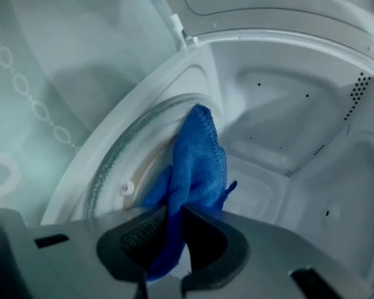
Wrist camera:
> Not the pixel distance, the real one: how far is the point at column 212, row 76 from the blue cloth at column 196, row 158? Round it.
0.10 m
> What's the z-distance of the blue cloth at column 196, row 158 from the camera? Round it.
0.12 m
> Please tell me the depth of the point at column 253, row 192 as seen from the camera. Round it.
0.26 m
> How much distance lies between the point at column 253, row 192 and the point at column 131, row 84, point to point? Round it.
0.32 m
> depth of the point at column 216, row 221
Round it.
0.07 m
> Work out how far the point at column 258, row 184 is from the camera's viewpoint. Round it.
0.26 m
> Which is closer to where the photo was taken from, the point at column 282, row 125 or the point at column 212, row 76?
The point at column 212, row 76
